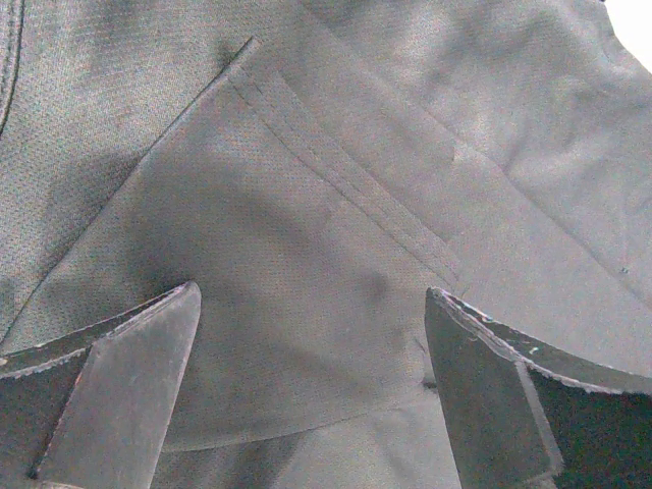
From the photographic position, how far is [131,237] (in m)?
0.139

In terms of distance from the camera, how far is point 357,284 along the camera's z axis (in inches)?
7.21

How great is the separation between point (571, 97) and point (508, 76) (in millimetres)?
47

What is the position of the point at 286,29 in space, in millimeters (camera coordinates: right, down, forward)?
(-14, -79, 143)

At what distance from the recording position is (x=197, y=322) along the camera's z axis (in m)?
0.152

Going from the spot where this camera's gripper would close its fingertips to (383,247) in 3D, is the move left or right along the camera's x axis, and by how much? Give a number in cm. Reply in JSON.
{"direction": "right", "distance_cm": 3.3}

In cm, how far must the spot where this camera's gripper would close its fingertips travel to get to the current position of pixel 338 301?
3.5

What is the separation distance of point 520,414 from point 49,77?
0.152 m

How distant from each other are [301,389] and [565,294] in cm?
18.1

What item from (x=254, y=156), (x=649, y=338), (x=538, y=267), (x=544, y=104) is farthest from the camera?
(x=649, y=338)

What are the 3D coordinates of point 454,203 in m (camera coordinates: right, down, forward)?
(0.064, -0.021, 0.195)

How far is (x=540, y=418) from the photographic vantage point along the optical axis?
68mm

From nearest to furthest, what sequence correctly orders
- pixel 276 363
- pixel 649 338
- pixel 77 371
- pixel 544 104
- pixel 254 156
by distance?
pixel 77 371, pixel 254 156, pixel 276 363, pixel 544 104, pixel 649 338

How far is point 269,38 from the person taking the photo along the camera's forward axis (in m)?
0.141

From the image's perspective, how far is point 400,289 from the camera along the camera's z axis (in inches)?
7.66

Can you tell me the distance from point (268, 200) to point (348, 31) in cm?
7.2

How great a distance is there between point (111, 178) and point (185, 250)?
0.114ft

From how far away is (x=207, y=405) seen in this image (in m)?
0.167

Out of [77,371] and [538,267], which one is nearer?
[77,371]

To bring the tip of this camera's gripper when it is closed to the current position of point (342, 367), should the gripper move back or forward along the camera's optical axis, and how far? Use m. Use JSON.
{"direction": "forward", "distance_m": 0.043}

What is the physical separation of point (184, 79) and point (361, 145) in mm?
72

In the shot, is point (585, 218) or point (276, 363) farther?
point (585, 218)

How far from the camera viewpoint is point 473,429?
9.9 centimetres

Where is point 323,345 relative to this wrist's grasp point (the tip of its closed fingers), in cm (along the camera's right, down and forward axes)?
(0.5, 2.8, 3.5)

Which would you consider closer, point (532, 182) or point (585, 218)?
point (532, 182)

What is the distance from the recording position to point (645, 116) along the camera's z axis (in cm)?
24.0

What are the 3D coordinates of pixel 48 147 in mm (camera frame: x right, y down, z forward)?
(-86, -31, 122)
